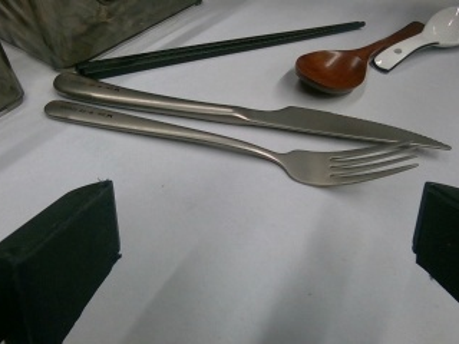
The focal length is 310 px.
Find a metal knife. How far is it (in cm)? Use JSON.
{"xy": [294, 118], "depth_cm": 18.4}
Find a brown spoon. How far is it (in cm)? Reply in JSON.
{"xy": [332, 69], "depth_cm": 20.8}
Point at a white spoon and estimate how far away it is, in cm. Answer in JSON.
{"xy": [453, 26], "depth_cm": 26.8}
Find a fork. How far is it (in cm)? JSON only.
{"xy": [319, 168], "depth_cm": 16.5}
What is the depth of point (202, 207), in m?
0.146
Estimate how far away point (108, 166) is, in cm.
15.3
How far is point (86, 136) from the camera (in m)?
0.163
